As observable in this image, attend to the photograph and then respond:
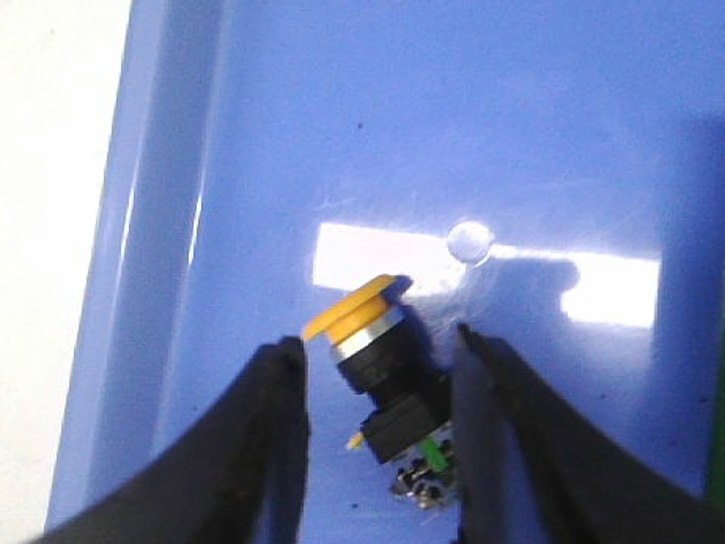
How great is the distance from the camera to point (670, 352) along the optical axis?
10.30 inches

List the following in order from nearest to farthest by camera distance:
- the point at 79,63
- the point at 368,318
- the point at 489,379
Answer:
the point at 489,379, the point at 368,318, the point at 79,63

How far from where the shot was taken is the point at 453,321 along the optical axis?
0.283m

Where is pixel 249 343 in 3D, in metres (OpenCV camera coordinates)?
(-0.043, 0.027, 0.296)

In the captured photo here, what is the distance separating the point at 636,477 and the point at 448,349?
20.2cm

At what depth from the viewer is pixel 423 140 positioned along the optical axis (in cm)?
28.1

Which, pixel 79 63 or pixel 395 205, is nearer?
pixel 395 205

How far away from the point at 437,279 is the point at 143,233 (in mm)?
107

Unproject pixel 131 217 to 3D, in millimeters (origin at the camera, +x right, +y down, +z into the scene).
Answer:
(-81, -19, 272)

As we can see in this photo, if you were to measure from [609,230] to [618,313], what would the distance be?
0.094 feet

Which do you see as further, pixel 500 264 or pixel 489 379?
pixel 500 264

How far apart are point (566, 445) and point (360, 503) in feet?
0.707

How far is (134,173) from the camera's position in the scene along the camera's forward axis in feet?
0.890

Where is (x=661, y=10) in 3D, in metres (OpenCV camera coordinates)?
(0.103, -0.090, 0.260)

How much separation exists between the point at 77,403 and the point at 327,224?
108 millimetres

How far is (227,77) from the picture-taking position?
0.292m

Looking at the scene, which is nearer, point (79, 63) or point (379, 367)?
point (379, 367)

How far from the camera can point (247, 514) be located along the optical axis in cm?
7.6

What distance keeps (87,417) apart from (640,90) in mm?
222

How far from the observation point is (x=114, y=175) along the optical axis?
273 millimetres

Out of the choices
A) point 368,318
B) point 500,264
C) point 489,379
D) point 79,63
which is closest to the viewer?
point 489,379

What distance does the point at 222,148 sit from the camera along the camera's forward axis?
0.965 ft

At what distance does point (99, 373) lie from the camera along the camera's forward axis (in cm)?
27.4
